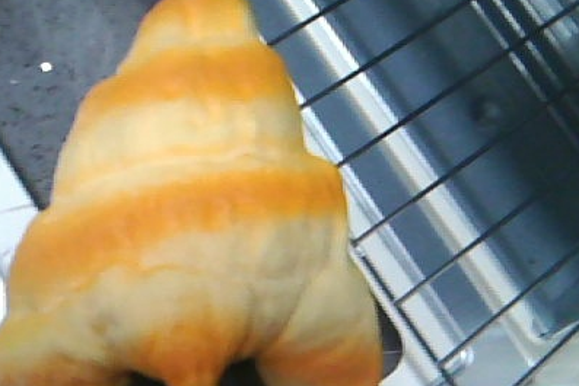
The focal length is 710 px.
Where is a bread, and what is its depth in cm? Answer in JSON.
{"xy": [185, 255], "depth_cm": 10.6}
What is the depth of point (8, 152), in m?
0.281
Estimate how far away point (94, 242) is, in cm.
11.2
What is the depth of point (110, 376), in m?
0.107
